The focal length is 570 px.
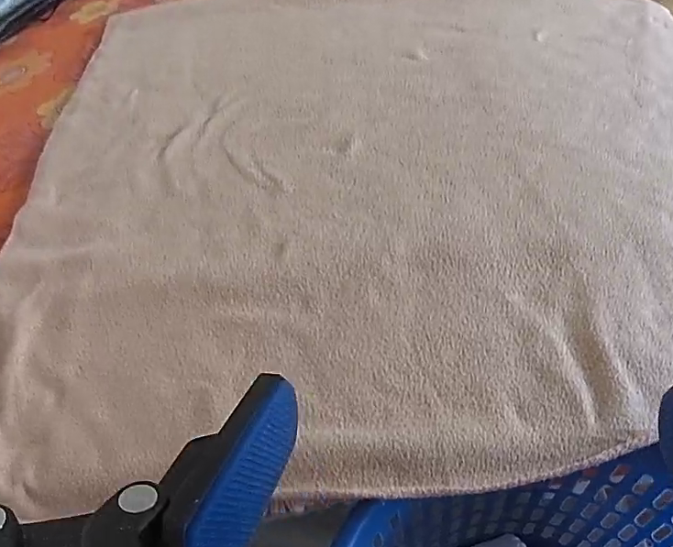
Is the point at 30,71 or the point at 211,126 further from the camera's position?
the point at 30,71

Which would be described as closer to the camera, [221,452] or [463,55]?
[221,452]

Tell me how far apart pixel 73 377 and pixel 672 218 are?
0.36m

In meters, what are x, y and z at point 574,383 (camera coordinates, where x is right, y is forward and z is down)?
(0.111, 0.248, 0.054)

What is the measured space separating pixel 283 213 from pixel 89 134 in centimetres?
19.0

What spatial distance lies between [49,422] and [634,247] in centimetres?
33.5

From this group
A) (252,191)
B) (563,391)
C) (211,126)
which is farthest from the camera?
(211,126)

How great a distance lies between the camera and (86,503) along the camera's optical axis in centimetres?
22.7

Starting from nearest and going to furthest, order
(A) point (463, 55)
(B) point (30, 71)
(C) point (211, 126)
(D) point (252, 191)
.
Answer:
(D) point (252, 191) → (C) point (211, 126) → (A) point (463, 55) → (B) point (30, 71)

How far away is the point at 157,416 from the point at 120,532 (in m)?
0.18

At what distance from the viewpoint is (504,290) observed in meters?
0.29

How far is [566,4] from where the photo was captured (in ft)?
1.76

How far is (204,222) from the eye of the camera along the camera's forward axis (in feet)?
1.08

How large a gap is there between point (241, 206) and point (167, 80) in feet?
0.60

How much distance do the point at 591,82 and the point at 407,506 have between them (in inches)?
14.60

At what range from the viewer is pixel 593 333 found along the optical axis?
262mm

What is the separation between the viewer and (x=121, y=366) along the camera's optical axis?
267mm

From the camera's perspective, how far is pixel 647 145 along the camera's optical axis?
1.206 ft

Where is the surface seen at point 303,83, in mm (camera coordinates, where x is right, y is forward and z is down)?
(-30, 426, -146)

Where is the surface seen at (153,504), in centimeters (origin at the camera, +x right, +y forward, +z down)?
(-3.0, 8.0, 3.6)

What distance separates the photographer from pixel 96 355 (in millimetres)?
272

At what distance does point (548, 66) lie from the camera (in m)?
0.44

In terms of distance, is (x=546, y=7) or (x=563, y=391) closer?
(x=563, y=391)
